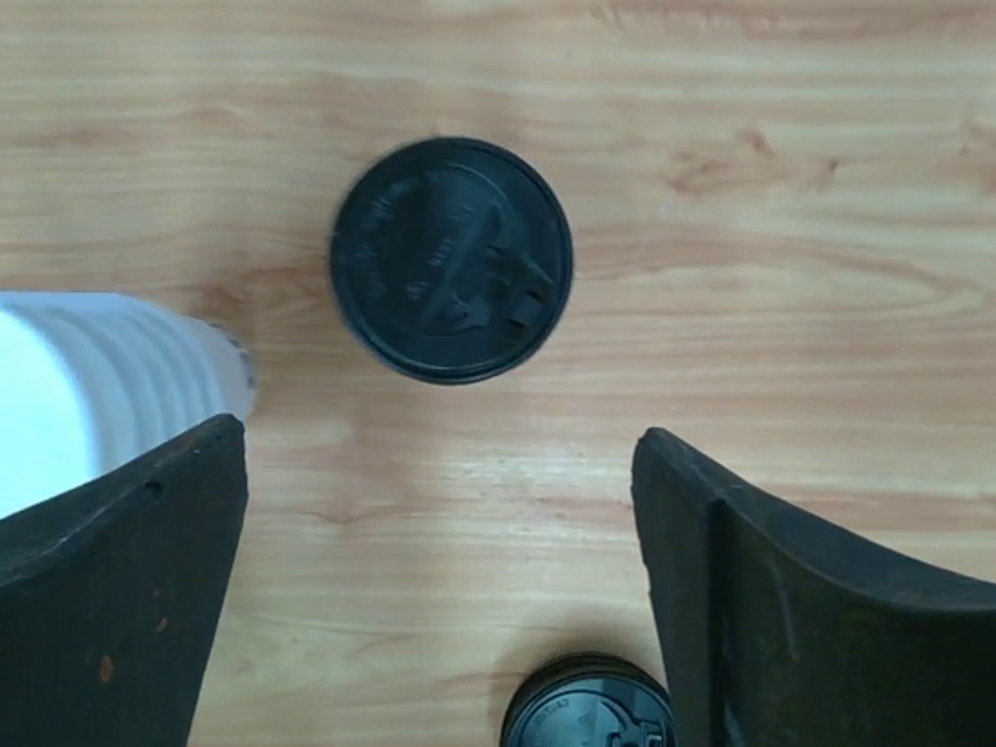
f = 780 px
Projected onto the approach axis, the distance from the fingertips to the black lid located at x=451, y=240 comes to 4.7 inches.
